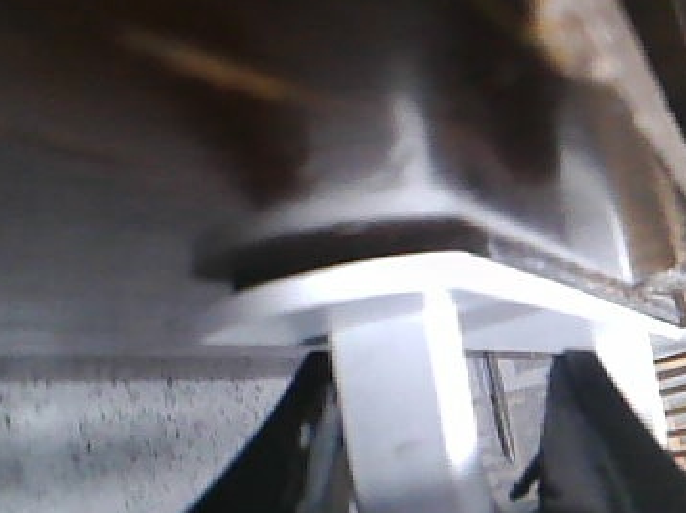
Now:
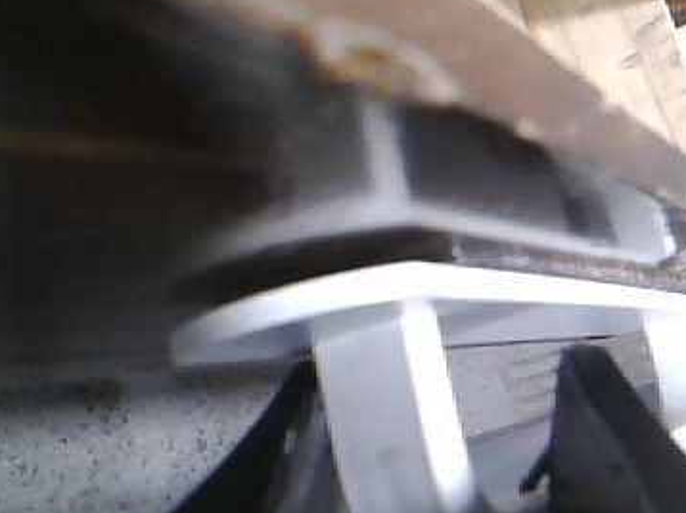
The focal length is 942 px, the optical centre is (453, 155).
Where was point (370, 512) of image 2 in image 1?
moved
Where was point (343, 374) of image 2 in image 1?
moved
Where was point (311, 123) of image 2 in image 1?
moved
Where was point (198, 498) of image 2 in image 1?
on the gripper
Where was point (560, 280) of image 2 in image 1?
moved
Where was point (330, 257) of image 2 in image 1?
moved
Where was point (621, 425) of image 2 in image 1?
on the gripper
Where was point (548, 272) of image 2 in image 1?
moved
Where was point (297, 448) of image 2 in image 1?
on the gripper
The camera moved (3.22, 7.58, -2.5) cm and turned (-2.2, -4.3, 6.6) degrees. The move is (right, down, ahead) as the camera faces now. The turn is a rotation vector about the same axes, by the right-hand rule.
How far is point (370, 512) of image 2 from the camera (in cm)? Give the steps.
Match in image 1: it moved, so can't triangulate
Depth ≈ 9.2 cm
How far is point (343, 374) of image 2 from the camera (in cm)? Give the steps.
Match in image 1: it moved, so can't triangulate
Depth ≈ 9.8 cm
